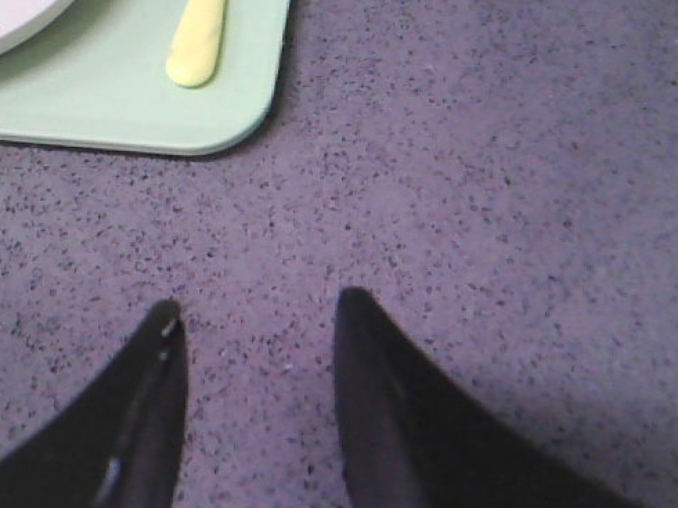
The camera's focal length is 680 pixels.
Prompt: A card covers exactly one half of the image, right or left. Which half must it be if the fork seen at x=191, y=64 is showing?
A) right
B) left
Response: A) right

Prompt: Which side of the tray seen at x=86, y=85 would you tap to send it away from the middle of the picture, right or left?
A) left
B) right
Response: B) right

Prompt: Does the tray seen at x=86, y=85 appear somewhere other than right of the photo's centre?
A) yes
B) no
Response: A) yes

